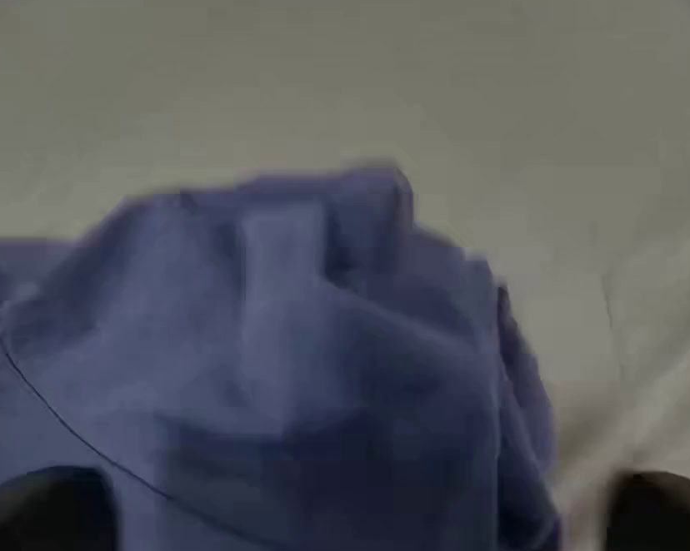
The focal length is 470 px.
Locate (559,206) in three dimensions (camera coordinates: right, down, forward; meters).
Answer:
(0.106, -0.034, 0.216)

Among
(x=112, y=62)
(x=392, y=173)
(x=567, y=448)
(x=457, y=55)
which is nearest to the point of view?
(x=567, y=448)

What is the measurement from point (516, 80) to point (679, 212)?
138 millimetres

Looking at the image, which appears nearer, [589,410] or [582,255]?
[589,410]

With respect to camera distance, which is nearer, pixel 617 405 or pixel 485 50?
pixel 617 405

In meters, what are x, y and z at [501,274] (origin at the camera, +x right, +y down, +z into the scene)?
(0.068, 0.000, 0.198)

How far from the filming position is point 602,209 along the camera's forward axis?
0.21 metres

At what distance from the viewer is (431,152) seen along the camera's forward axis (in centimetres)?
24.7

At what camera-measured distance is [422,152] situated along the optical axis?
24.8 cm

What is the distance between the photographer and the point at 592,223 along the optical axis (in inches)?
8.15

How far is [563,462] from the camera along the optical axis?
0.15 meters

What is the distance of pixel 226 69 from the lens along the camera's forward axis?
1.075 feet

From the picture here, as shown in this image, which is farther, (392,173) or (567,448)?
(392,173)

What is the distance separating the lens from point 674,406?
153mm

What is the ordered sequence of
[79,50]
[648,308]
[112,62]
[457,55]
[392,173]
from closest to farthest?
1. [648,308]
2. [392,173]
3. [457,55]
4. [112,62]
5. [79,50]

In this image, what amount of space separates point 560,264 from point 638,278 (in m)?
0.04

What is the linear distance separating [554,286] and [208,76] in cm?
28.2

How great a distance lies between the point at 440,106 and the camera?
271 millimetres

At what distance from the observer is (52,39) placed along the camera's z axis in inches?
17.89

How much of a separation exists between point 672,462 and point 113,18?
62.7 cm

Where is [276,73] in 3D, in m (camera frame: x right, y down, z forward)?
(-0.050, -0.143, 0.314)

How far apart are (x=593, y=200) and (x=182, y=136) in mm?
244

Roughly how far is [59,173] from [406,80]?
241 millimetres
